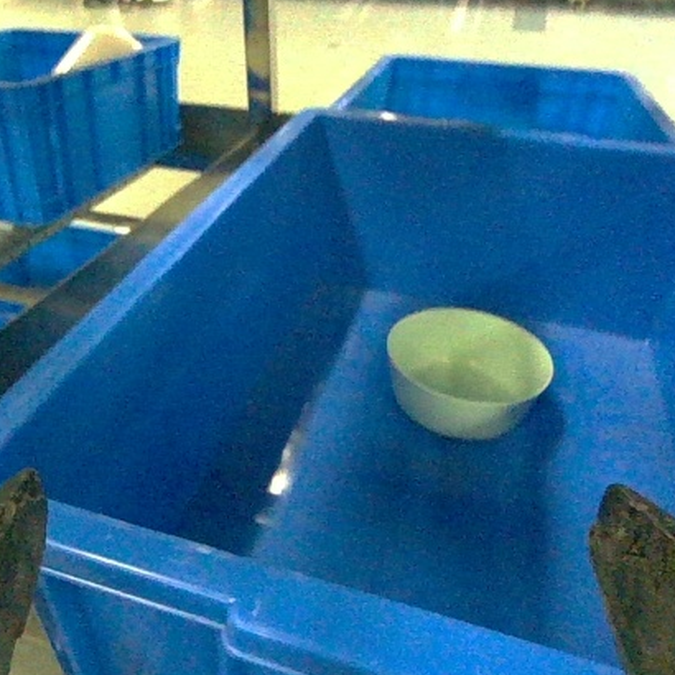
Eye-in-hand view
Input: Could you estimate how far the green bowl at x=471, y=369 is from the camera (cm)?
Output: 54.9 cm
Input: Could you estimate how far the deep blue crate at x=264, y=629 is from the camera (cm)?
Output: 17.5 cm
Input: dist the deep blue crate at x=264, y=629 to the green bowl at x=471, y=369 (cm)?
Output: 41.7 cm
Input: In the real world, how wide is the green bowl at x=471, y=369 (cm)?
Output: 11.6 cm
